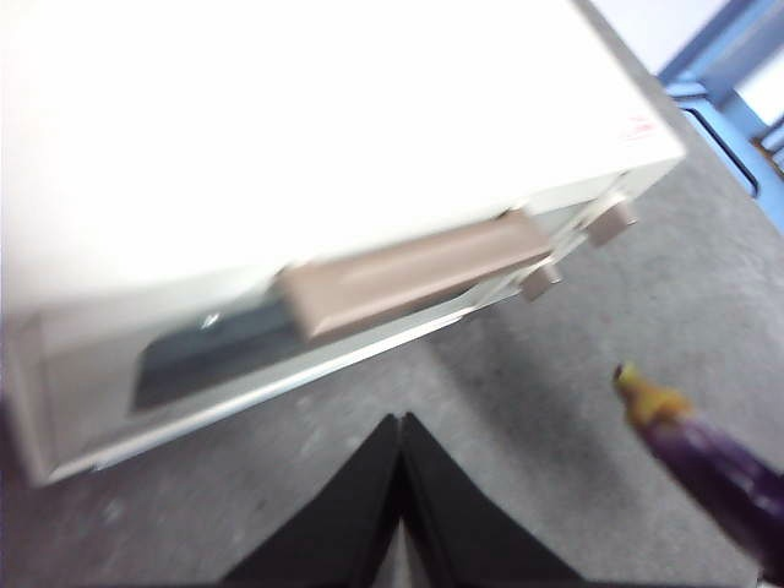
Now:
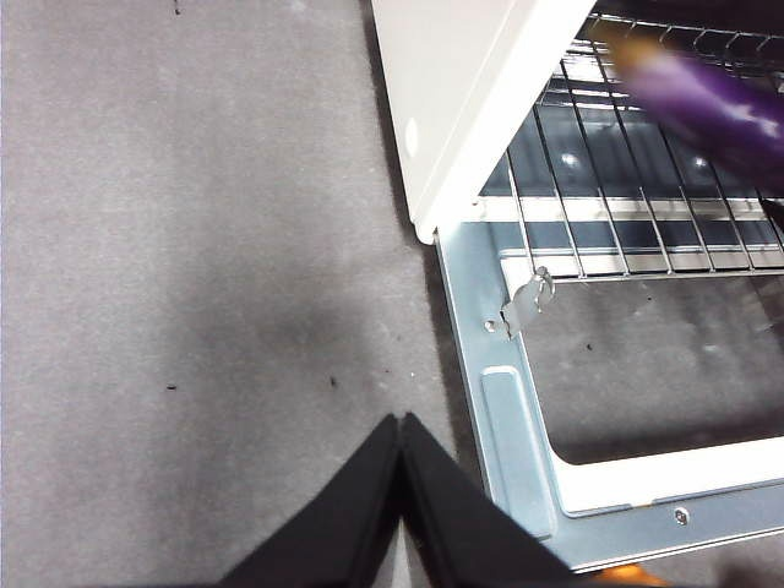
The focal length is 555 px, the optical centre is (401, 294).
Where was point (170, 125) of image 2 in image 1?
out of view
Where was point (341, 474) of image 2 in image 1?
on the gripper
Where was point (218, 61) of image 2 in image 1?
out of view
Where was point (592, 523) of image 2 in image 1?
out of view
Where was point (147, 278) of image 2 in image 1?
out of view
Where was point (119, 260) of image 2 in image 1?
out of view
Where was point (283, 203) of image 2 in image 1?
out of view
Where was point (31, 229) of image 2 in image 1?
out of view
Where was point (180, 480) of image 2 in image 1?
out of view
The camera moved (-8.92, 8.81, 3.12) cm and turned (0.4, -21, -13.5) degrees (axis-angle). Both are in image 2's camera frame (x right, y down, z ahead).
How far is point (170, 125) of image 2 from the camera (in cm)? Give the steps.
Match in image 1: out of view, so can't triangulate
Depth by eye: about 31.7 cm
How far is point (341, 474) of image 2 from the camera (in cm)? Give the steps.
Match in image 1: it moves with the camera, so can't triangulate
Depth by eye: about 9.4 cm
